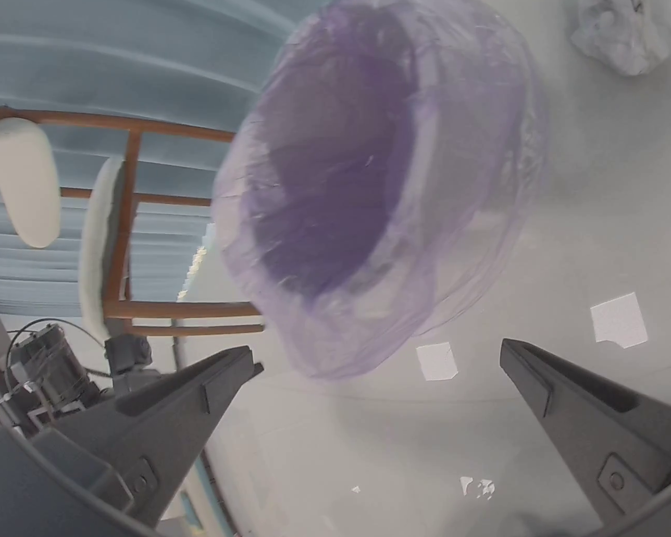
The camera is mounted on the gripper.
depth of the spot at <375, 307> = 12.5 centimeters
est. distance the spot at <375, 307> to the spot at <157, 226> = 136.9 centimeters
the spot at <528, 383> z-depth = 7.3 centimeters
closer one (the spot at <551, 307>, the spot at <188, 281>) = the spot at <551, 307>
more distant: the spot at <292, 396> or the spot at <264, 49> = the spot at <292, 396>
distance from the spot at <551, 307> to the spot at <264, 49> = 75.1 centimeters
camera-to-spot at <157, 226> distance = 117.0 centimeters
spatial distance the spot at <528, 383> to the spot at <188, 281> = 235.0 centimeters
